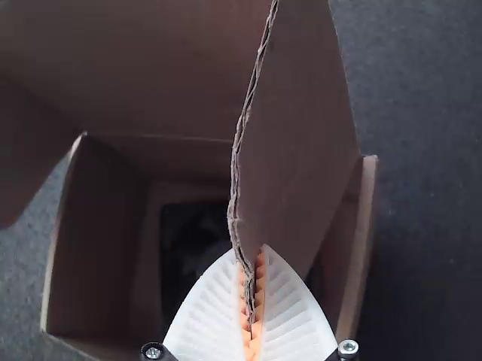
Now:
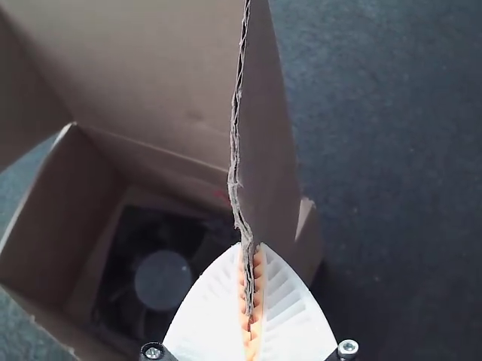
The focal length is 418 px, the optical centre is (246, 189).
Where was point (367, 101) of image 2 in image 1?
[436, 95]
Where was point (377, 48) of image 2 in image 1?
[440, 47]
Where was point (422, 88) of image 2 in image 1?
out of view
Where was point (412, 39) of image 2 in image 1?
[469, 41]
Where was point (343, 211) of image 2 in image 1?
[421, 195]
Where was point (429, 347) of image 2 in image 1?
out of view
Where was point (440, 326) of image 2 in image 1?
out of view
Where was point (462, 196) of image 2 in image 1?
out of view
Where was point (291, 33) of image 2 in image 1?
[360, 27]
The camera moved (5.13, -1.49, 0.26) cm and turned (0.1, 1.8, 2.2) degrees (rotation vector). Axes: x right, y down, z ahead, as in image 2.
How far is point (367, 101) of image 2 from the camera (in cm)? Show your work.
In image 1: (436, 95)
Lens distortion: too large to triangulate
Estimated depth ≈ 31.1 cm
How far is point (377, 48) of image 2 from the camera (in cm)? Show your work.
In image 1: (440, 47)
Lens distortion: too large to triangulate
Estimated depth ≈ 33.3 cm
